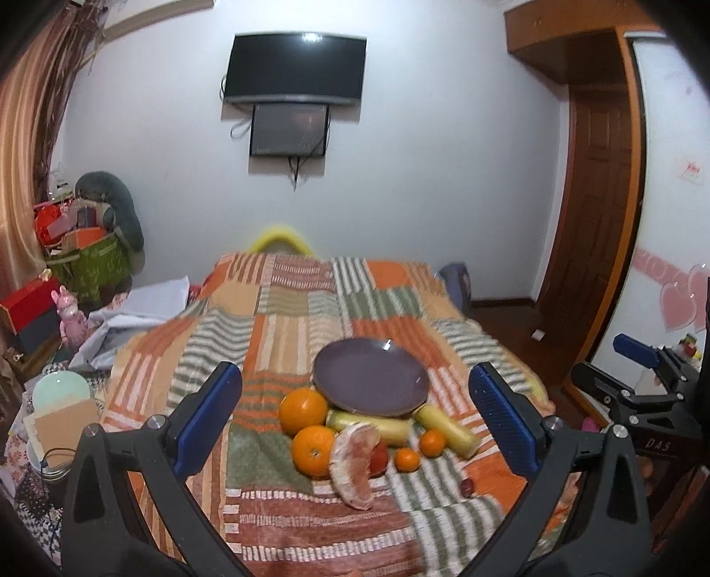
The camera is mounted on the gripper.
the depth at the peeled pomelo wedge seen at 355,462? 24.6 cm
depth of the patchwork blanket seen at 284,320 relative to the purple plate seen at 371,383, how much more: 15.4 cm
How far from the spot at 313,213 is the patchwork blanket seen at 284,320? 101.5 cm
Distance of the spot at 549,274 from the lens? 187.8 cm
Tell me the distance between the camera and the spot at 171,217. 127.9 cm
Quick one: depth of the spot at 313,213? 147.4 cm
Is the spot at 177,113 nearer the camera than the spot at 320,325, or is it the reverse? The spot at 320,325
